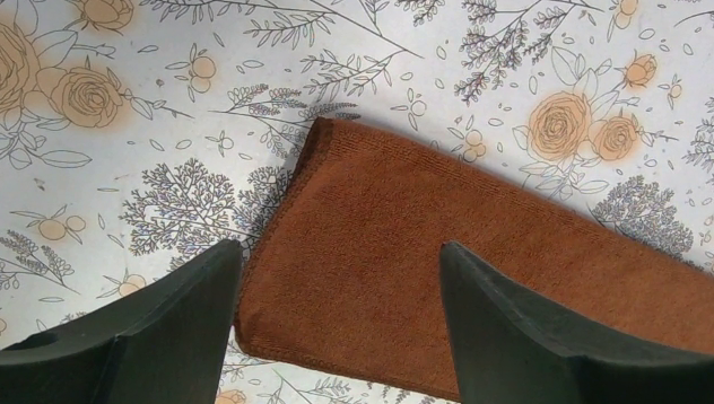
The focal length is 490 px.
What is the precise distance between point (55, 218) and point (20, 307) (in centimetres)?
5.3

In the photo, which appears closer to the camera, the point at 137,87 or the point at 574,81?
the point at 137,87

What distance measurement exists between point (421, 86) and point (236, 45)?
92 millimetres

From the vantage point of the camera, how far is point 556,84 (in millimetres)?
263

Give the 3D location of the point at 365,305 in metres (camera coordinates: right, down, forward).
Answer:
(0.005, 0.059, 0.279)

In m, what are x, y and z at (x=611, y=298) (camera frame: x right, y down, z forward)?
(0.167, 0.063, 0.322)

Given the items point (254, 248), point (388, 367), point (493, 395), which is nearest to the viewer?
point (493, 395)

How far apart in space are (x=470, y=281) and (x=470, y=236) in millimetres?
167

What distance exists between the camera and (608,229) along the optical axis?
309 mm

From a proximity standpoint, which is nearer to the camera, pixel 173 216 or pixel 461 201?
pixel 173 216

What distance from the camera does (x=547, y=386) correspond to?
0.072 meters

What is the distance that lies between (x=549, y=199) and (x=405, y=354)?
128mm

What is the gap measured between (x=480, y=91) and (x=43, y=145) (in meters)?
0.212

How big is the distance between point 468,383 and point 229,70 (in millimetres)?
168

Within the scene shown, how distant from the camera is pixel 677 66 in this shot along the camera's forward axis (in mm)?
277

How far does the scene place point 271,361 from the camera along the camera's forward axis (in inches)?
11.26

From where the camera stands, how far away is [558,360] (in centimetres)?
6.8

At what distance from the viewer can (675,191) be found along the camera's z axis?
1.022 feet

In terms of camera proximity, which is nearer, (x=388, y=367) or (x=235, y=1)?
(x=235, y=1)

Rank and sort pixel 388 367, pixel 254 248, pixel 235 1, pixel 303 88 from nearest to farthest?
pixel 235 1 < pixel 303 88 < pixel 254 248 < pixel 388 367

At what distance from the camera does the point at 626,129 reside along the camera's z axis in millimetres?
285

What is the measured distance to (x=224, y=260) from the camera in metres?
0.128

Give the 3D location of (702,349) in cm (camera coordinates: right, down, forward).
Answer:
(25.5, 10.9, 36.5)
